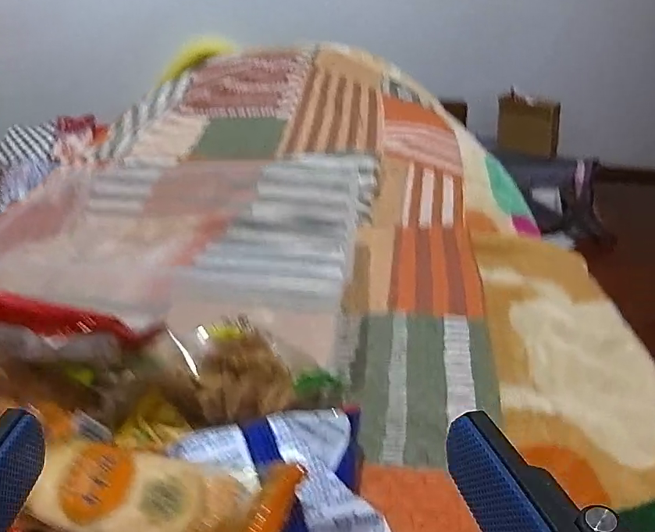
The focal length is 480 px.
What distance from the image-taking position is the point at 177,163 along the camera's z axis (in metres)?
0.55

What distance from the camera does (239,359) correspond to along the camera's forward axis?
0.23m

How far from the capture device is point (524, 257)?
401 mm

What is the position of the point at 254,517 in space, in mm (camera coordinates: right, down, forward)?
(-19, 72, 124)

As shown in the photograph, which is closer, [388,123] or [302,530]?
[302,530]

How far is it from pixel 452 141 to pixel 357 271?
0.31 m

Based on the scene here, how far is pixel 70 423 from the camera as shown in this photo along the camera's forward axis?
178 mm

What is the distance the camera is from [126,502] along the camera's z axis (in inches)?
4.79

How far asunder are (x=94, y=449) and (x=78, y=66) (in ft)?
5.80

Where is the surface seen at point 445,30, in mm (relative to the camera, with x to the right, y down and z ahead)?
(440, -814, 1521)

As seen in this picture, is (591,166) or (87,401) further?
(591,166)

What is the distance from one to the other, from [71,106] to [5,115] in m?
0.31

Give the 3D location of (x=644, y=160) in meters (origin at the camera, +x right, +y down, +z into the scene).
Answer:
(1.475, -0.480, 1.829)

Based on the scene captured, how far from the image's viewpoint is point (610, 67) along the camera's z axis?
158.4cm

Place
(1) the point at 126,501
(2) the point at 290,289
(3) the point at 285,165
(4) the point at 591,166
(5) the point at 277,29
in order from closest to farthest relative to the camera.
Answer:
(1) the point at 126,501 → (2) the point at 290,289 → (3) the point at 285,165 → (4) the point at 591,166 → (5) the point at 277,29

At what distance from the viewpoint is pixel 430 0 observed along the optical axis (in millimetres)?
1456

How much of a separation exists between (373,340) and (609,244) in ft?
5.09

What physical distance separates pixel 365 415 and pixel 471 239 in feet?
0.75

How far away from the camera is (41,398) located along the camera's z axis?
180 mm

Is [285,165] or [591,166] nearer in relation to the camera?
[285,165]

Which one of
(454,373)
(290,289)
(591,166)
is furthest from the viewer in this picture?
(591,166)

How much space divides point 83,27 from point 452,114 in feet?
4.23

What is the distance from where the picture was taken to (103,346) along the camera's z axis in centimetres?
18.7
